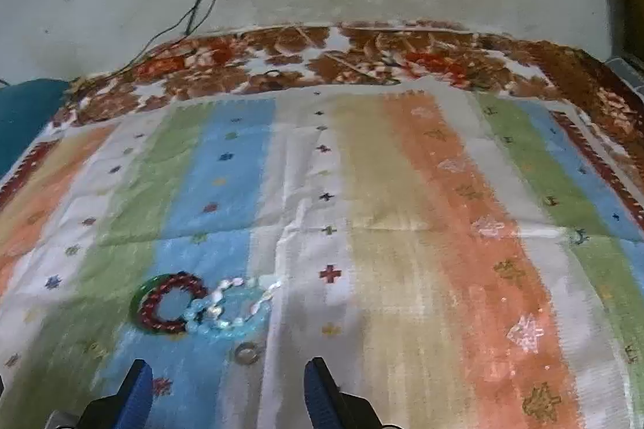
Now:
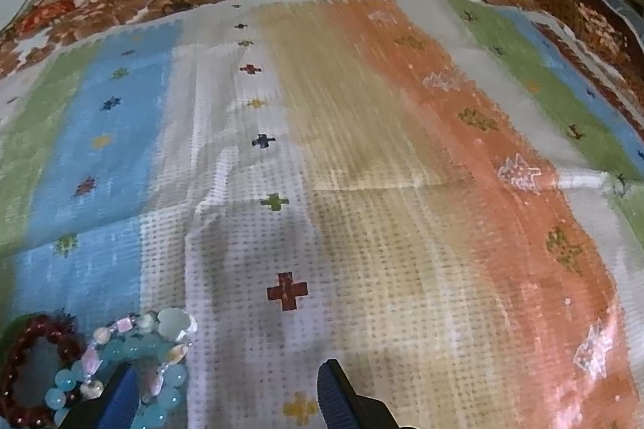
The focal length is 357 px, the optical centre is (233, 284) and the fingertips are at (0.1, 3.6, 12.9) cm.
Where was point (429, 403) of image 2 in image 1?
[403, 339]
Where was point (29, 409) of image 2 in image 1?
[166, 321]
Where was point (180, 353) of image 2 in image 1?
[269, 298]
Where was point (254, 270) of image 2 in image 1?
[313, 262]
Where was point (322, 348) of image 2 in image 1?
[346, 305]
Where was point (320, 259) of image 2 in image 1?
[350, 260]
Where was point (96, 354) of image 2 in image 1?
[220, 292]
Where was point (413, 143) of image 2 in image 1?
[416, 205]
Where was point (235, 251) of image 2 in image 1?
[304, 252]
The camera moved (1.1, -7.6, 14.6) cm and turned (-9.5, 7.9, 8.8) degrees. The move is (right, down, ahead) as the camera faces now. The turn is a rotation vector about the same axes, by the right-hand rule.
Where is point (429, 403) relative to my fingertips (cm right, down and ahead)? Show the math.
Match in image 1: (403, 339)
Lens distortion: too large to triangulate
Estimated depth ≈ 14.1 cm
Right of the camera ≈ 9.1 cm
Down from the camera ≈ 5.6 cm
Offset = (right, down, depth) - fingertips = (9.1, 5.6, 14.1) - (0.1, 3.6, 12.9) = (9.0, 2.0, 1.2) cm
Between the fingers? no
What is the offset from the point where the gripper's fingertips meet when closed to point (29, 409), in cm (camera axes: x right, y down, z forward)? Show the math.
Match in image 1: (166, 321)
Lens distortion: too large to triangulate
Estimated depth ≈ 16.9 cm
Right of the camera ≈ -11.6 cm
Down from the camera ≈ 7.1 cm
Offset = (right, down, depth) - fingertips = (-11.6, 7.1, 16.9) - (0.1, 3.6, 12.9) = (-11.7, 3.5, 4.0) cm
Between the fingers? no
